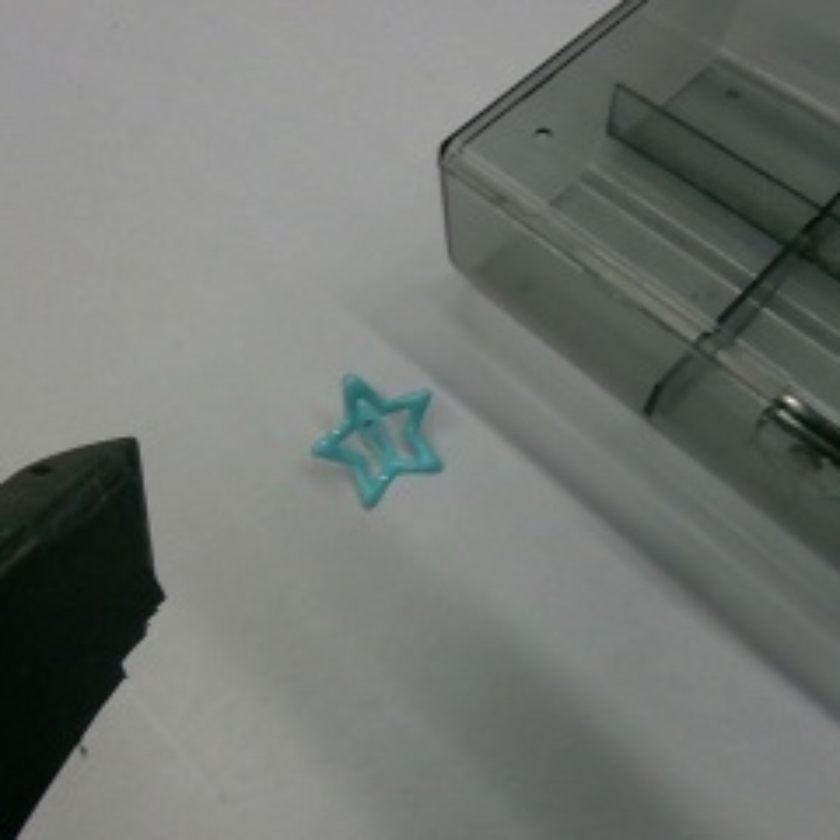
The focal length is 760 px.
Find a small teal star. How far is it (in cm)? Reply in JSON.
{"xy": [397, 460], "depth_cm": 17.5}
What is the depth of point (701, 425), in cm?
15.9
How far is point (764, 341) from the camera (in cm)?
18.7
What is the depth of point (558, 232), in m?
0.157
